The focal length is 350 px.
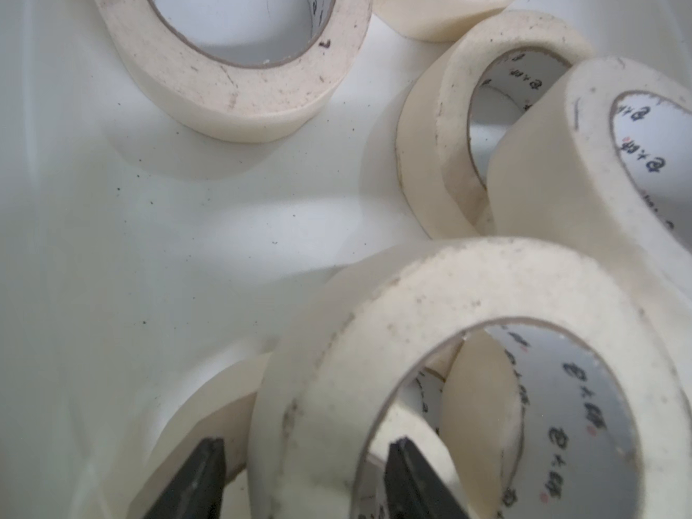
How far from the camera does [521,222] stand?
0.424 ft

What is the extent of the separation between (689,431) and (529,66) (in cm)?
16.2

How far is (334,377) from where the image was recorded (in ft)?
0.23

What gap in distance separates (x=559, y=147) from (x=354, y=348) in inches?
3.75

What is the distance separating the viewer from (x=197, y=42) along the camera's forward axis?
6.11 inches

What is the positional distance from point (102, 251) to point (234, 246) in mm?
57

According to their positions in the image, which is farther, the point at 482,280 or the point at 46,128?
the point at 46,128

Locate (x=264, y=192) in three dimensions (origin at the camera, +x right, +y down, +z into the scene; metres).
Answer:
(-0.040, -0.030, 0.166)

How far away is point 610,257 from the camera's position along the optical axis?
0.11 m

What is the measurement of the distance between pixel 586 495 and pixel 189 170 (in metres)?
0.18

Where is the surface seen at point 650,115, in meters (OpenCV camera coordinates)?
(0.122, -0.055, 0.157)

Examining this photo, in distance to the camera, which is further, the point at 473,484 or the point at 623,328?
the point at 473,484

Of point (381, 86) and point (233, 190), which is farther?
point (381, 86)

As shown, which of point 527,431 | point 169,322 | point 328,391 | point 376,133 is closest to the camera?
point 328,391

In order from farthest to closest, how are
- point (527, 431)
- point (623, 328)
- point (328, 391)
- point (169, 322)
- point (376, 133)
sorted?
point (376, 133) → point (169, 322) → point (527, 431) → point (623, 328) → point (328, 391)

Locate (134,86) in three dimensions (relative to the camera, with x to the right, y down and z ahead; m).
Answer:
(-0.094, -0.072, 0.146)

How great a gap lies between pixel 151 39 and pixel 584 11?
9.84 inches

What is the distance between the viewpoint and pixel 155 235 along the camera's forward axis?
15.0 cm

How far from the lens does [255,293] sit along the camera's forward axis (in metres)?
0.17

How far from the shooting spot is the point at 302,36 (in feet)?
0.56

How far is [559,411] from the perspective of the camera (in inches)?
4.57

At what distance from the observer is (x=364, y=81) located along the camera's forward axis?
185 millimetres

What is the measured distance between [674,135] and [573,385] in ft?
0.39
